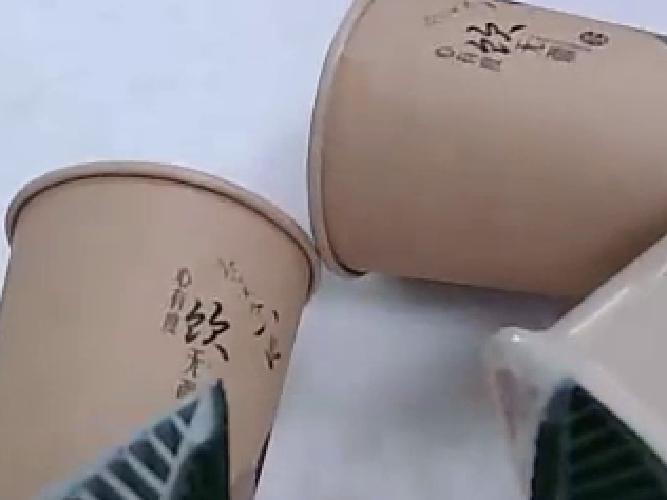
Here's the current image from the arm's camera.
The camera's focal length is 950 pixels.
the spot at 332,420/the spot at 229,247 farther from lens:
spot at 332,420
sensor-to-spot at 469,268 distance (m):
0.210
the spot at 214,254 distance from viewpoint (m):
0.183
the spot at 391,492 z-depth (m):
0.216
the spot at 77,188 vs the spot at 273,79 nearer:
spot at 77,188
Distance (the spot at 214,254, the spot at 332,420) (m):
0.068
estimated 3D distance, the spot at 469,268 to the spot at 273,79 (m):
0.154
